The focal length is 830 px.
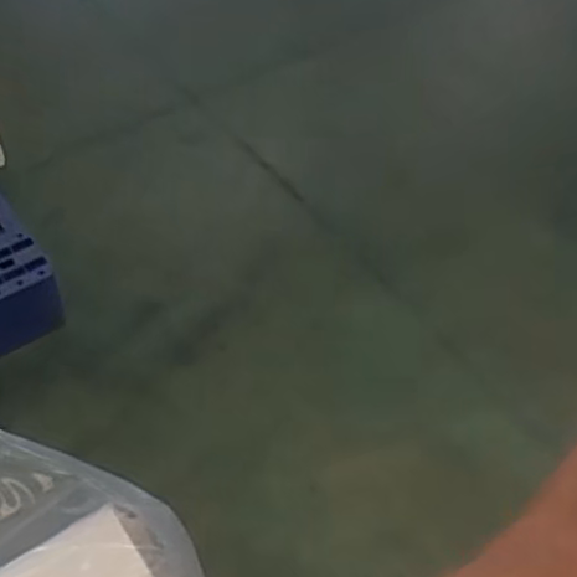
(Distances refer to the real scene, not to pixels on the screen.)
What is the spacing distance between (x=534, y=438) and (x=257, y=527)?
1.781 ft

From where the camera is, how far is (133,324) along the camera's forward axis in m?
1.716

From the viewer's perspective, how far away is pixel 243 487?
4.761 ft

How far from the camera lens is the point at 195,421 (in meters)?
1.486

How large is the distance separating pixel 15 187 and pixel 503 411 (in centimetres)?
118.0

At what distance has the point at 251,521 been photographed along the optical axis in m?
1.423

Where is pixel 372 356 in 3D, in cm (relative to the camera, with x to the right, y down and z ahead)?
(15.3, 13.0, 158.5)

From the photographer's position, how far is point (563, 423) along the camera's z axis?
1603 millimetres

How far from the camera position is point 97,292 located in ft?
5.548

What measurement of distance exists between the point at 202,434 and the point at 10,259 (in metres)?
0.497

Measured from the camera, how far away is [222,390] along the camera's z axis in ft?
4.965

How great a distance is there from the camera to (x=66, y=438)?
57.45 inches

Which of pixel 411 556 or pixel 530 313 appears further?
pixel 530 313

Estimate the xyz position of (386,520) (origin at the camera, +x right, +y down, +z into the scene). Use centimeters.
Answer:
(17.2, 41.2, 148.6)

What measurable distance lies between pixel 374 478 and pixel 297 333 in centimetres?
29.7

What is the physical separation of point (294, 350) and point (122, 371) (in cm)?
32.7

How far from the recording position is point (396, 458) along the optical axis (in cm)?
154.3

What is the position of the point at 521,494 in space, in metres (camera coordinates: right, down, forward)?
(0.409, 0.370, 1.533)

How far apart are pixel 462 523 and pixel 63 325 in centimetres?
83.8
